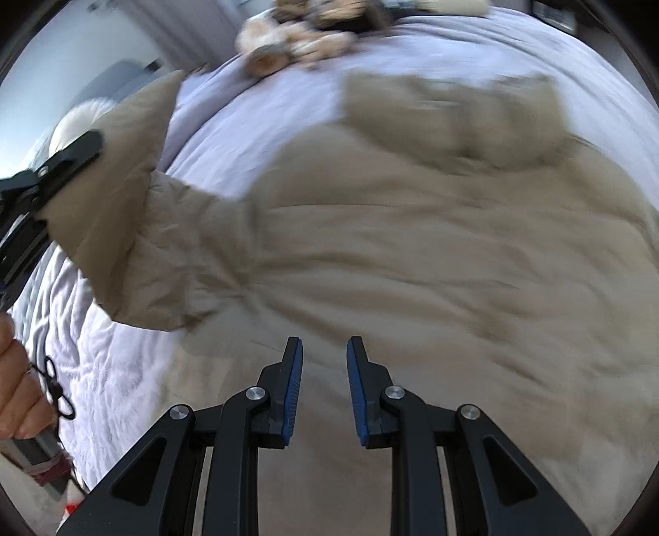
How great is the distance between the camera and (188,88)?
780 millimetres

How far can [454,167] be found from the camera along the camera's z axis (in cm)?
17.7

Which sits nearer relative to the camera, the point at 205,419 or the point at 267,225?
the point at 205,419

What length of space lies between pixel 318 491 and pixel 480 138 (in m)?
0.29

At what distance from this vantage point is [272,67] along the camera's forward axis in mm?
469

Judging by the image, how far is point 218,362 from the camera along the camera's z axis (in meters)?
0.19

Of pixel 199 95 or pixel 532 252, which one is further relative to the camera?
pixel 199 95

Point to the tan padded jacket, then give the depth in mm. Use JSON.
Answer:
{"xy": [412, 256], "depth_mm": 174}

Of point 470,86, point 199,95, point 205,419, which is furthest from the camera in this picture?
point 199,95

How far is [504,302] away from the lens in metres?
0.14

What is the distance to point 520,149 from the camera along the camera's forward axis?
14.5 centimetres

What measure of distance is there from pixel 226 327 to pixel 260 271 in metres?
0.06

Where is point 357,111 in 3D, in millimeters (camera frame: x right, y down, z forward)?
(30, -156, 197)

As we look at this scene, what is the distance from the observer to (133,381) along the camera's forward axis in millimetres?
270

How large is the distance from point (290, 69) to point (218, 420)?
0.68m

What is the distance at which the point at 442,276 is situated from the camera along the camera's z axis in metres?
0.16

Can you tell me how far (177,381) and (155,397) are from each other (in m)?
0.09

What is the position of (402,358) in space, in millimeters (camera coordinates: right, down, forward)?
(48, 49, 148)
